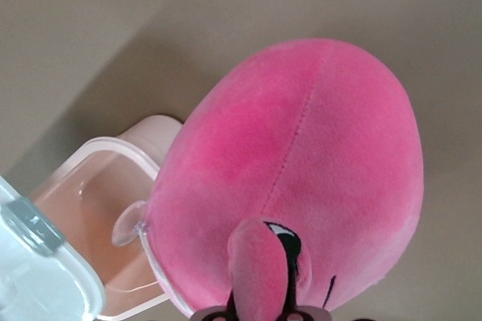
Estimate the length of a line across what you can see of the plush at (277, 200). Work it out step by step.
Real size ≈ 14.3 cm
Opposite edges: (172, 298), (401, 87)
Apparent size = sqrt((401 - 172)^2 + (298 - 87)^2) = 311 px
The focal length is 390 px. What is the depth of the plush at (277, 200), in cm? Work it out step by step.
Distance = focal length * real size / apparent size = 390 * 14.3 / 311 = 17.9 cm
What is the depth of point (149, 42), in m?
0.522
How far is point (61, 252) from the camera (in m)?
0.348
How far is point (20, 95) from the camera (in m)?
0.611
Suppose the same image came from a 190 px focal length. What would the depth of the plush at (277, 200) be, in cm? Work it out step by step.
Distance = focal length * real size / apparent size = 190 * 14.3 / 311 = 8.7 cm
